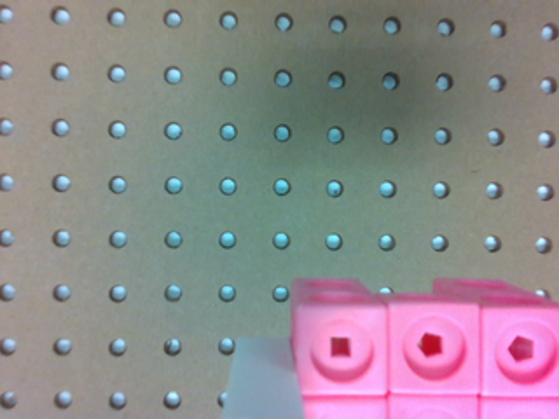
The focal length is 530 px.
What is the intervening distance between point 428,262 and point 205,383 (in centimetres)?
12.0

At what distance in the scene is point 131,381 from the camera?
0.252 metres

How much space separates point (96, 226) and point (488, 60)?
19.8cm

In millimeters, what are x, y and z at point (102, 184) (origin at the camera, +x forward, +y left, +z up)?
(247, 82, 11)

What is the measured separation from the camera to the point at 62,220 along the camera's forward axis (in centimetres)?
24.7

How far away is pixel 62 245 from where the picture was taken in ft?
0.813

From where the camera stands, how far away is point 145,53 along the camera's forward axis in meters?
0.246

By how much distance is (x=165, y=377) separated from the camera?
252 mm

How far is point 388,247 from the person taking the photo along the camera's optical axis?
257 mm

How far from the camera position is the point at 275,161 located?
0.250 metres

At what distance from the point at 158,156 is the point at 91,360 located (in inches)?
3.93

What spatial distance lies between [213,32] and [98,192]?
0.298 ft

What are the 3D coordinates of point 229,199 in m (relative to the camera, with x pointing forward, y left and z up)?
(0.250, 0.024, 0.004)

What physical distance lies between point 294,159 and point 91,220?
0.098 metres

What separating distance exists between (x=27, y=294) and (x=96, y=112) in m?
0.089

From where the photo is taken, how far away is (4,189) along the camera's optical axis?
246mm

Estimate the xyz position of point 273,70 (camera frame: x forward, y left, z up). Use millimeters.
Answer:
(249, 3, 64)

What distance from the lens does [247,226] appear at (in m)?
0.251
